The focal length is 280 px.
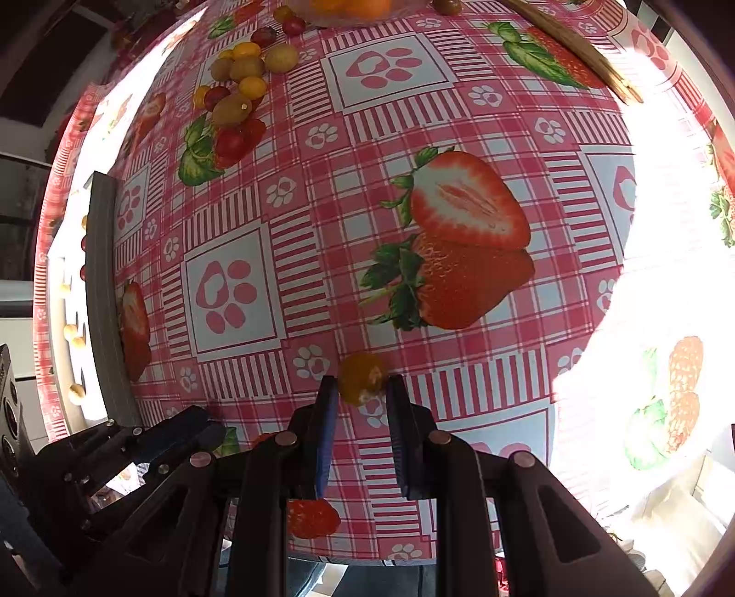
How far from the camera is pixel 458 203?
0.392ft

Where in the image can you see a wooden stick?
[574, 46]

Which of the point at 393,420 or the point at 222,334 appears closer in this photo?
the point at 393,420

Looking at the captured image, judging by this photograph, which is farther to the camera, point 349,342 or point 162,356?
point 162,356

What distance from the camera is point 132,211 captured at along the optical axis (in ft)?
0.618

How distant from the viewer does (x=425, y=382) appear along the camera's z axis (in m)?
0.124

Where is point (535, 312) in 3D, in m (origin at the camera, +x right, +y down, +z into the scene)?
(0.079, -0.001, 0.111)

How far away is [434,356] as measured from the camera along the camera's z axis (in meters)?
0.123

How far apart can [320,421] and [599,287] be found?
13.9 centimetres

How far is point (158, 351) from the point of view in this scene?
0.172 meters

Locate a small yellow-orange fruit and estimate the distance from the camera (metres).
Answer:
(361,376), 0.120 metres

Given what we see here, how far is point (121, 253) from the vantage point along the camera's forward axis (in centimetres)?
19.1

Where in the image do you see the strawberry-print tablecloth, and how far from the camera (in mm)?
(459, 114), 118 mm

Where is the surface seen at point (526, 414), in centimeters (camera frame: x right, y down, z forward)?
(7.8, 4.8, 11.1)

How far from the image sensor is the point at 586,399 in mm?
102

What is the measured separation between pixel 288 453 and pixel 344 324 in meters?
0.072

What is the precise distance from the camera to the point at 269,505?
2.05 inches

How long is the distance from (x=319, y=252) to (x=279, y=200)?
4.1 cm

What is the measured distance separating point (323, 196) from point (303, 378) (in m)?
0.094
